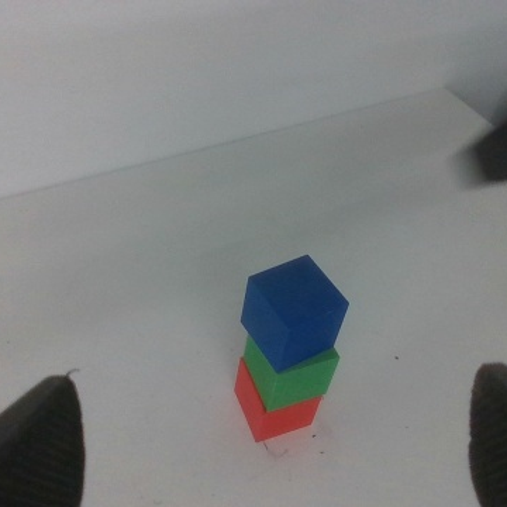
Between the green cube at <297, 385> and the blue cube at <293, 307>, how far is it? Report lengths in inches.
2.6 in
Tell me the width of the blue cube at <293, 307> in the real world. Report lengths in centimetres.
6.8 cm
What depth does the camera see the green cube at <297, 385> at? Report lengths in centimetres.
46.3 cm
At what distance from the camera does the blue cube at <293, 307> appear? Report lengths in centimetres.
43.2 cm
